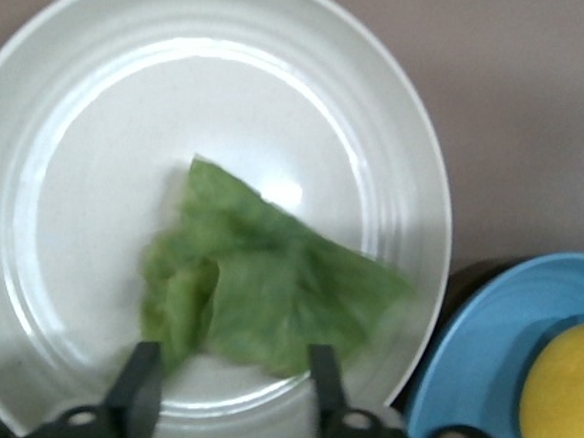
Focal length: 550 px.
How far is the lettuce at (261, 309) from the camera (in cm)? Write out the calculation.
True span ≈ 9.3 cm
Endpoints: (150, 244), (351, 362)
Span in the image = sqrt((351 - 150)^2 + (362 - 244)^2) = 233 px
Depth = focal length * true span / span in the image = 550 * 9.3 / 233 = 22.0 cm
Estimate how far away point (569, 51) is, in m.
0.31
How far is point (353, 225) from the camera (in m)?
0.24
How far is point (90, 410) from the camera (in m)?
0.12
